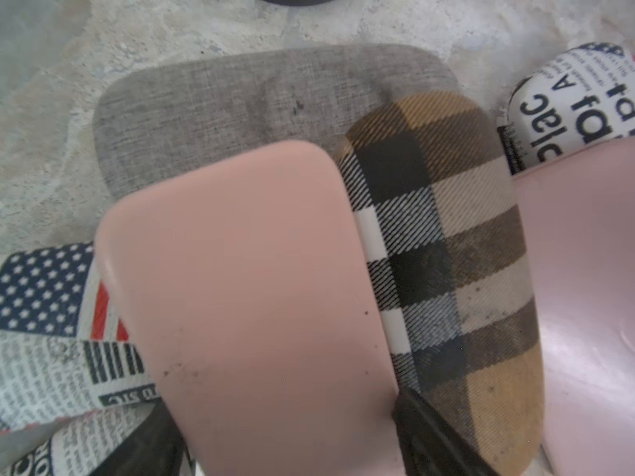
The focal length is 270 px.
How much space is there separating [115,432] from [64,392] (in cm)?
2.3

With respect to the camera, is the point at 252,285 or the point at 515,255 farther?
the point at 515,255

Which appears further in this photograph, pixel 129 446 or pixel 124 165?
pixel 124 165

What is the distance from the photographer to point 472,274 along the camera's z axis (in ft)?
0.297

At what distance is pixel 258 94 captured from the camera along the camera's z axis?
101 mm

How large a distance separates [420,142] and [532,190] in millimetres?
57

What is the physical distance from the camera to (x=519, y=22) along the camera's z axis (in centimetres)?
16.7

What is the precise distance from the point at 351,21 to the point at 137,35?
110 mm

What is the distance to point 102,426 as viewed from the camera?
8.8 cm

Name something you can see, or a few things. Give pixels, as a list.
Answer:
- salmon-pink case (249, 308)

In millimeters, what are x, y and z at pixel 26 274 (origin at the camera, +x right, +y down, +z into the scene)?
(-98, 11, 79)

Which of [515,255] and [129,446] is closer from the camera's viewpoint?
[129,446]

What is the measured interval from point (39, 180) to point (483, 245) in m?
0.188

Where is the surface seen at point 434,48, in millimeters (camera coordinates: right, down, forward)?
(62, -96, 156)

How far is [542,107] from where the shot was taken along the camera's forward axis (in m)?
0.128

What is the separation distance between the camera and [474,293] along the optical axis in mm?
91

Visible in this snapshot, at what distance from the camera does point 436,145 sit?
0.086 metres

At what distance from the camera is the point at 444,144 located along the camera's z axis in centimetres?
8.7
